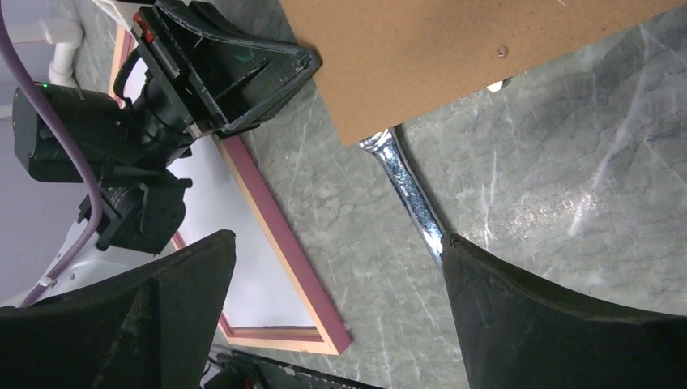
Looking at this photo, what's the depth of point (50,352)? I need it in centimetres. 5.8cm.
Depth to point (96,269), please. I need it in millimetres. 308mm.
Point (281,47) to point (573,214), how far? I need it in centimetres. 19.8cm.
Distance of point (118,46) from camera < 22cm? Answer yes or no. No.
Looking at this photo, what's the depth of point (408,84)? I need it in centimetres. 19.7cm.
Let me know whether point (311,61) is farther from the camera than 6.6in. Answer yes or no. Yes.
